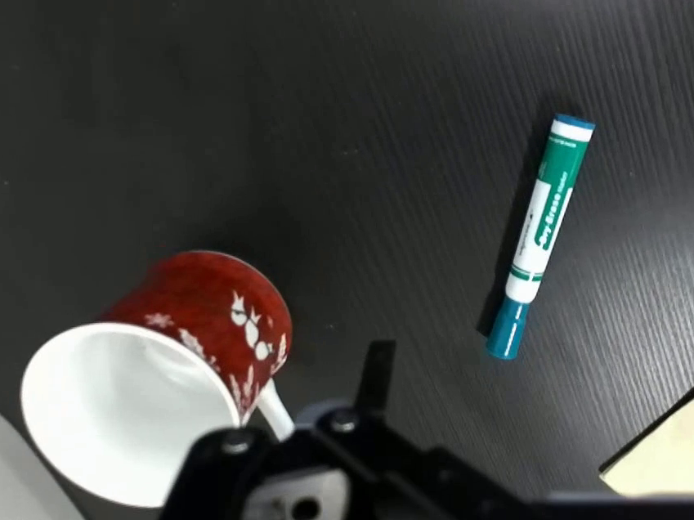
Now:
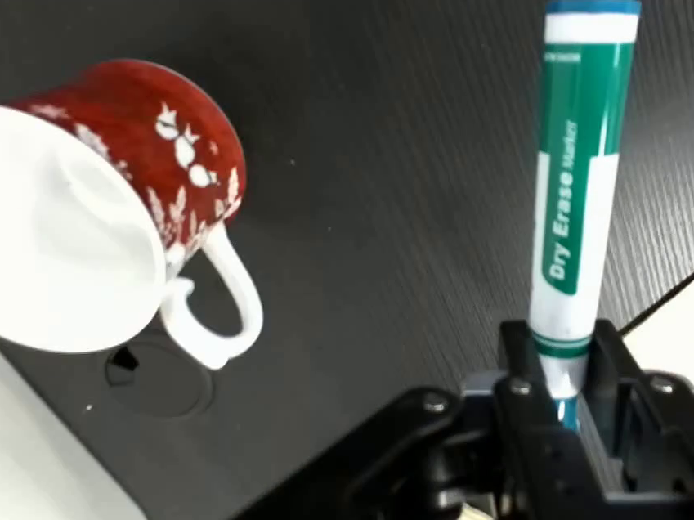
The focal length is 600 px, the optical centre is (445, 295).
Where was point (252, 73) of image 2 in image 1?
[302, 260]
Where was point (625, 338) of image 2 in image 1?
[612, 467]
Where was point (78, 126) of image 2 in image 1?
[181, 331]
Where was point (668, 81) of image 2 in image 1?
[637, 264]
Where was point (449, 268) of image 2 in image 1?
[461, 408]
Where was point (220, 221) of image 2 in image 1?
[270, 377]
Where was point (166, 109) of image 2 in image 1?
[236, 297]
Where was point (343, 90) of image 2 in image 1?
[376, 272]
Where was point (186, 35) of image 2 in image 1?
[251, 233]
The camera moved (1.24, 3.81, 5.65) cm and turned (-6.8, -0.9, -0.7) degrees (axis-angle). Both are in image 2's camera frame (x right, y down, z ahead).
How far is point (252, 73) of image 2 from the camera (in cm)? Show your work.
In image 1: (302, 260)
Lens distortion: small
Corrected for the turn = (302, 260) rotated by (6.8, 0.9, 0.7) degrees = (311, 186)
Parallax in y = 186 - 73 = 113 px
Pixels from centre = 186 - 295 = -109 px
Depth = (focal length * move down - pixels from centre * move ahead) / parallax = (600 * 3.81 - (-109) * 5.65) / 113 = (2286 - (-615.85)) / 113 = 2901.85 / 113 = 25.7 cm
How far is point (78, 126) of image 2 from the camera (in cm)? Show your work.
In image 1: (181, 331)
Lens distortion: small
Corrected for the turn = (181, 331) rotated by (6.8, 0.9, 0.7) degrees = (192, 257)
Parallax in y = 257 - 126 = 131 px
Pixels from centre = 257 - 295 = -38 px
Depth = (focal length * move down - pixels from centre * move ahead) / parallax = (600 * 3.81 - (-38) * 5.65) / 131 = (2286 - (-214.7)) / 131 = 2500.7 / 131 = 19.1 cm
